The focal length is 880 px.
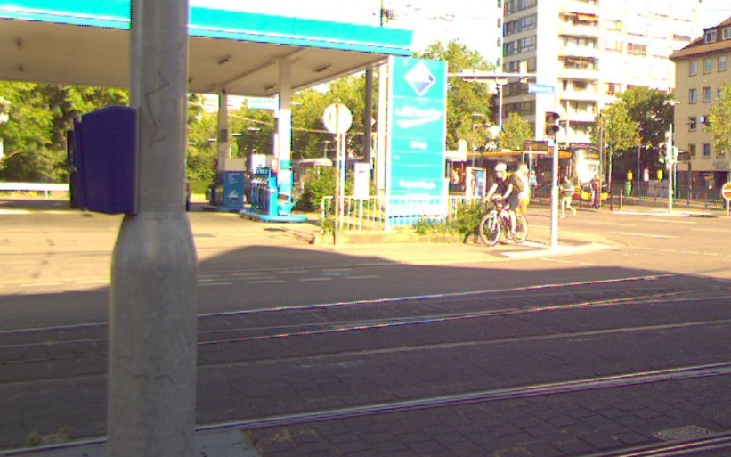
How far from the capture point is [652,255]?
49.3 ft

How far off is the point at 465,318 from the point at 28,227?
1381cm

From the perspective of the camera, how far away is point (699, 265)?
1263cm

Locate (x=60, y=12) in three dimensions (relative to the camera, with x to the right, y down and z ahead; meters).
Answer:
(-6.77, -4.78, 21.44)

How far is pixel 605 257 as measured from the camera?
14603mm

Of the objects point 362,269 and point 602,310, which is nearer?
point 602,310

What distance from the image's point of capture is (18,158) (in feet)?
173

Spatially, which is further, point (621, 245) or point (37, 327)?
point (621, 245)

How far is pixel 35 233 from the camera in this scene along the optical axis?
1879 centimetres

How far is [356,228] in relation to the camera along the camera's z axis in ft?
61.0

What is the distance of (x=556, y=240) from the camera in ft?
61.7

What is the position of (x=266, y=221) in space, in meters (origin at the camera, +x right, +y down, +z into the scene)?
(-2.45, -0.20, 23.56)

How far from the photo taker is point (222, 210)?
2797cm

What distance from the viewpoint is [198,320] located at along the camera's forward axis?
28.1ft

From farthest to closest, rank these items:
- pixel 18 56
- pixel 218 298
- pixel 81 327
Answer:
pixel 18 56
pixel 218 298
pixel 81 327

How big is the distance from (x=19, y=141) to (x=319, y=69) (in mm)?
23514

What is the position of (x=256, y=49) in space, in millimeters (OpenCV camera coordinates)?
(-3060, -5022, 26326)

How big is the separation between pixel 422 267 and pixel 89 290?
15.2ft

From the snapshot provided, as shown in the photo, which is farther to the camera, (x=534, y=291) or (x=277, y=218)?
(x=277, y=218)

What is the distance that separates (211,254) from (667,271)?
25.6 feet

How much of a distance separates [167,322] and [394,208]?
39.1 ft

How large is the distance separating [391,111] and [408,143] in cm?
78

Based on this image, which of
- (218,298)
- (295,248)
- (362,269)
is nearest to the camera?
(218,298)
